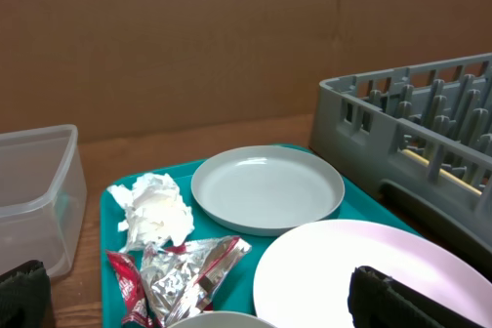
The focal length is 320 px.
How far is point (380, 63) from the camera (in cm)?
61.5
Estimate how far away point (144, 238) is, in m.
0.318
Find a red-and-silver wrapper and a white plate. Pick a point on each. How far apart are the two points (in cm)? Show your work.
Red-and-silver wrapper: at (184, 270), depth: about 27.5 cm
White plate: at (267, 188), depth: about 41.9 cm
Offset across the image: about 11.9 cm
Depth offset = 41.9 - 27.5 = 14.4 cm
Straight-line distance = sqrt(offset across the image^2 + depth offset^2) = sqrt(11.9^2 + 14.4^2) = 18.7 cm
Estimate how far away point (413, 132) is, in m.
0.327
